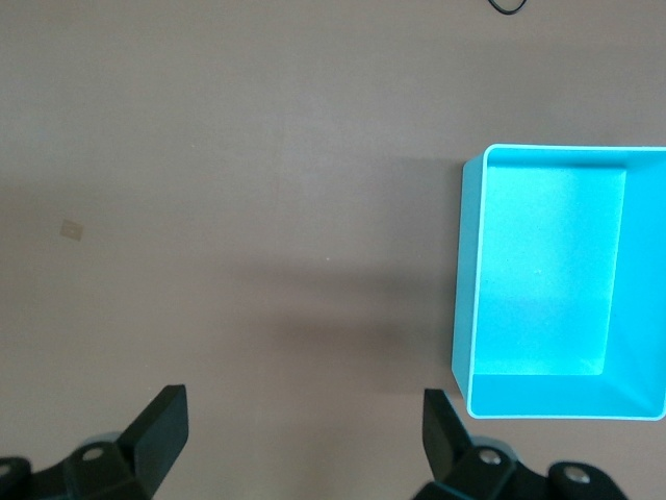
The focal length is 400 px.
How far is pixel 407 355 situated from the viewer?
22.42 inches

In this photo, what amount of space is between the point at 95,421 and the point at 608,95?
0.84 metres

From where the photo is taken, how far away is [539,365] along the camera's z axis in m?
0.57

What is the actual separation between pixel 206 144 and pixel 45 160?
219 mm

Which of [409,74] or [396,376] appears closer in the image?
[409,74]

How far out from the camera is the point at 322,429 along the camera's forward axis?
0.58m

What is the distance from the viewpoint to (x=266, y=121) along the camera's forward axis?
20.78 inches

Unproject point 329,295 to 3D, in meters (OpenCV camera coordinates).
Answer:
(-0.009, 0.060, 0.558)

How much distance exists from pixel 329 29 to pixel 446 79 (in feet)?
0.54

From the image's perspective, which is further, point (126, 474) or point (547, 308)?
point (547, 308)

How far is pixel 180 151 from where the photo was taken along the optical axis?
533 millimetres

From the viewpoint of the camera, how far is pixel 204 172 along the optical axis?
53.6cm

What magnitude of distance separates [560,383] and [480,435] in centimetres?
13.6

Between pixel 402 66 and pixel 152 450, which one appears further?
pixel 402 66

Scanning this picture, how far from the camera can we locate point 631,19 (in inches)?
20.08

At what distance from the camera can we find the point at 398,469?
59.2 cm

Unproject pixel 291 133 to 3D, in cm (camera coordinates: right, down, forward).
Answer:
(-5.8, -15.5, 53.0)

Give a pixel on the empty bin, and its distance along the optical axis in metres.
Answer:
(463, 282), 0.519 metres
